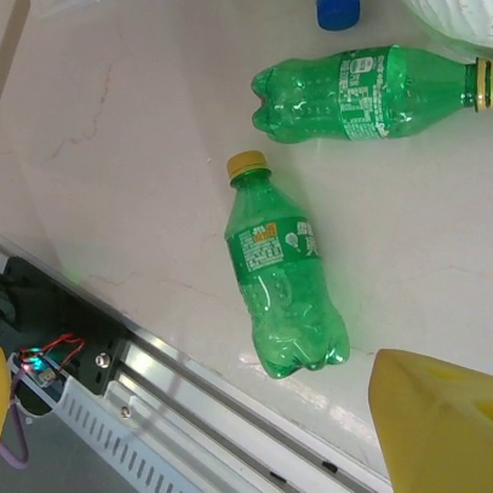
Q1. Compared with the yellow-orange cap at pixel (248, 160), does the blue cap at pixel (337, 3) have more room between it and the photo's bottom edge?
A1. yes

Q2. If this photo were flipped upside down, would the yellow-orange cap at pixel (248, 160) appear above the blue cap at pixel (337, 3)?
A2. yes

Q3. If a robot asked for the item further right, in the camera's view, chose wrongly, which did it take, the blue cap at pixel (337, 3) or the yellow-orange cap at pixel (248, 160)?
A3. the yellow-orange cap

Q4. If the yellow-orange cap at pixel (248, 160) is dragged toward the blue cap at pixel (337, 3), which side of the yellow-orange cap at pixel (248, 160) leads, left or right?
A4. right

